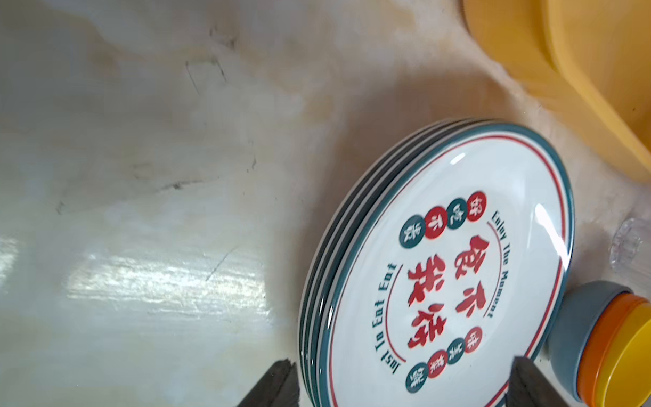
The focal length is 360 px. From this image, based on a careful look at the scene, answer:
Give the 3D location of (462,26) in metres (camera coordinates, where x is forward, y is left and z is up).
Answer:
(0.196, -0.082, 0.099)

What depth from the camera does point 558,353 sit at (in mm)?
316

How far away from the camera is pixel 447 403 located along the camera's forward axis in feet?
0.794

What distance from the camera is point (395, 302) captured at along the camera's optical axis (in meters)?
0.206

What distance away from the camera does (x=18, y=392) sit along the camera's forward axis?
0.164 m

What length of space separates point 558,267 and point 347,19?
0.226 meters

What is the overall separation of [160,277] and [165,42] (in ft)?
0.293

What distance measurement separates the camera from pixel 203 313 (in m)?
0.183

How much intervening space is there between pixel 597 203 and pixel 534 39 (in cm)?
26.4

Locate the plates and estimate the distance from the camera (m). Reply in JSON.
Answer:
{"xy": [435, 294], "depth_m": 0.220}

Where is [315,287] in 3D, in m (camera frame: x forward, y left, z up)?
(0.163, 0.003, -0.034)

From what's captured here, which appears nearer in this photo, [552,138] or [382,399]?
[382,399]

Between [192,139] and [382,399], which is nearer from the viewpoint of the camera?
[192,139]

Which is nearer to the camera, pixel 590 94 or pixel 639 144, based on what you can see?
pixel 590 94

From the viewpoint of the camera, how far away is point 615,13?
245 millimetres

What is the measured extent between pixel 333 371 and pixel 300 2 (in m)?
0.158

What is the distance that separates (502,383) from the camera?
254 mm

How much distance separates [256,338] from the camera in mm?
199
